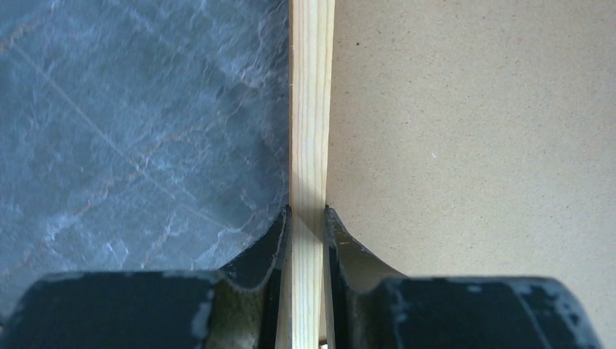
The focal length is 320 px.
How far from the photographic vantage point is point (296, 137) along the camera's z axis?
125 mm

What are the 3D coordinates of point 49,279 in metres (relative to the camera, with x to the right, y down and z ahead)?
(-0.029, 0.011, 0.035)

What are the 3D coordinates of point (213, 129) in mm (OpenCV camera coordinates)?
(-44, -21, 139)

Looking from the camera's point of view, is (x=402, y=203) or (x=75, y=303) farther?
(x=402, y=203)

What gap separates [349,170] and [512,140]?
0.087 metres

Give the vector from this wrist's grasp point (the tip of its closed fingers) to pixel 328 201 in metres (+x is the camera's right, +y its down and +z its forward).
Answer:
(0.010, -0.005, 0.012)

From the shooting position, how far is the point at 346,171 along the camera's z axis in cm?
15.6

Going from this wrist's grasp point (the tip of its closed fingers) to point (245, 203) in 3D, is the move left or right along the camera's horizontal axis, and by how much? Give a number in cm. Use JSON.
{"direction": "left", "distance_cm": 3.2}

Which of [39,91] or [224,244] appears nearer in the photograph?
[39,91]

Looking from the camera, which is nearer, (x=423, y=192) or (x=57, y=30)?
(x=57, y=30)

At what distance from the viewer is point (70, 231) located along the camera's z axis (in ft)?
0.486

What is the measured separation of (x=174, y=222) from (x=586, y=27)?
215 mm

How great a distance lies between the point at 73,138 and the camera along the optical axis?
132 millimetres

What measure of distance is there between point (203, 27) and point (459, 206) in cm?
15.4

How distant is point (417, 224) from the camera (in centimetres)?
17.5

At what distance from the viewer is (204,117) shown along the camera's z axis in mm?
136

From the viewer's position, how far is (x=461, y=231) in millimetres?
182

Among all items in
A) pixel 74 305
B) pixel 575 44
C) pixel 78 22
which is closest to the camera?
pixel 74 305

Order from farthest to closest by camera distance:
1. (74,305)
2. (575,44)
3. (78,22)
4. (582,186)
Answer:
(582,186)
(575,44)
(78,22)
(74,305)

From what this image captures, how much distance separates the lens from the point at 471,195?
0.172 meters

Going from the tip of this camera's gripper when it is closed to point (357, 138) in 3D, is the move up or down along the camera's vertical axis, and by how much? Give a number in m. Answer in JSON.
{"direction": "up", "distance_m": 0.036}

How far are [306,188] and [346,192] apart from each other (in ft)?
0.112

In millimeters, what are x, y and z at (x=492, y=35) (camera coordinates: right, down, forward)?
(80, -63, 139)

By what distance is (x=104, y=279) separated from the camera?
34 millimetres

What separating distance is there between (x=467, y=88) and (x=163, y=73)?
13.5 cm

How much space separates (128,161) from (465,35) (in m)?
0.159

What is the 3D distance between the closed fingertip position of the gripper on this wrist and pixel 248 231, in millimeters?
35
